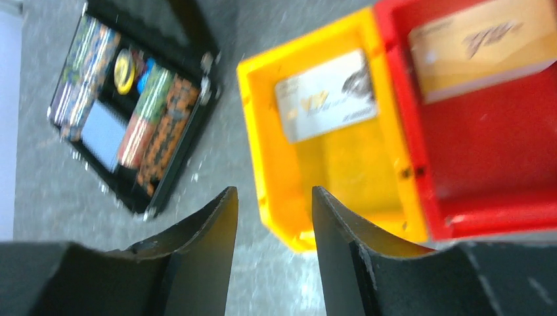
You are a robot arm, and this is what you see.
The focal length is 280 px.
If the next step is backing off from the tan printed card at pixel (x=482, y=43), which way, left or right in the camera image, should the gripper head?
Answer: left
If the camera image is displayed rotated a half-turn, which side, right or left, would the tan printed card at pixel (x=482, y=43) be on relative to the pale grey printed card at pixel (x=324, y=95)?
Answer: left
